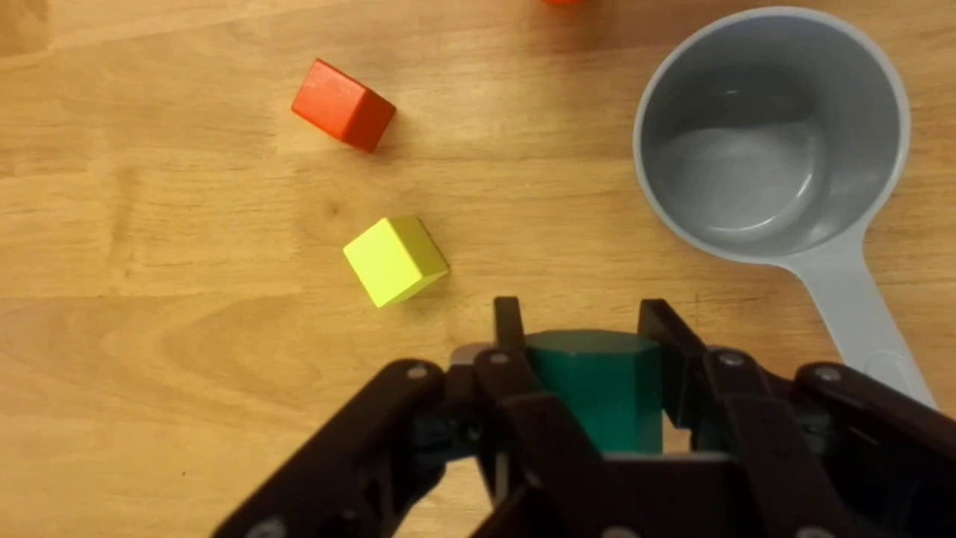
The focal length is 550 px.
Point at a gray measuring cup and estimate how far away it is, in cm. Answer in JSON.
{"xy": [769, 172], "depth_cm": 23.9}
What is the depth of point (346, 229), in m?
0.292
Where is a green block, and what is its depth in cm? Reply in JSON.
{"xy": [609, 397], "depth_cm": 13.8}
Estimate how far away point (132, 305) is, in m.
0.329
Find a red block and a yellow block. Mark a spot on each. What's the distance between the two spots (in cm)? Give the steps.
Red block: pixel (343, 106), depth ≈ 25.5 cm
Yellow block: pixel (392, 262), depth ≈ 25.5 cm
Difference in the image plane ≈ 7.6 cm
Depth difference = 25.5 − 25.5 = 0.0 cm
Total distance = √(difference in the image plane² + depth difference²) = √(7.6² + 0.0²) = 7.6 cm
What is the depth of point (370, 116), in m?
0.268
